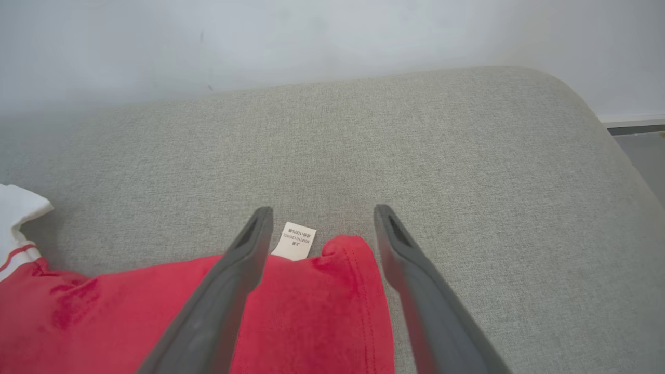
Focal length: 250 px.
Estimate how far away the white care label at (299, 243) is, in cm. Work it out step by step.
Physical span ≈ 2.6 cm
Edges: (280, 237), (311, 247)
Span in pixels = sqrt((311 - 280)^2 + (247 - 237)^2) = 33 px
Distance from the camera = focal length * physical span / span in pixels = 250 * 2.6 / 33 = 19.7 cm
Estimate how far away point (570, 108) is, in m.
0.277
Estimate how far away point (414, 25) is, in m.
0.377
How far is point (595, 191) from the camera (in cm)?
22.2
